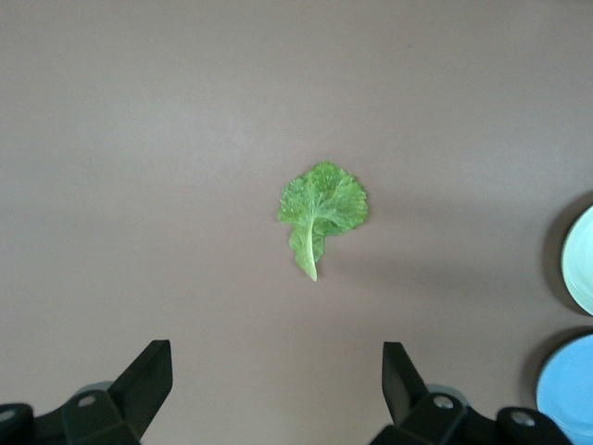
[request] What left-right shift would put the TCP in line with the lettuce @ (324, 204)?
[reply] It comes to 4.7 centimeters right.
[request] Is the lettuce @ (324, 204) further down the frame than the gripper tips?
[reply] No.
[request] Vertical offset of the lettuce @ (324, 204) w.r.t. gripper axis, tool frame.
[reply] Jog 6.2 centimeters up.
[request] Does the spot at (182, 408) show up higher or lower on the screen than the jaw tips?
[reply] In the camera image, the spot at (182, 408) appears lower than the jaw tips.
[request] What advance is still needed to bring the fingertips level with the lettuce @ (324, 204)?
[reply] Around 37.8 centimeters to go.
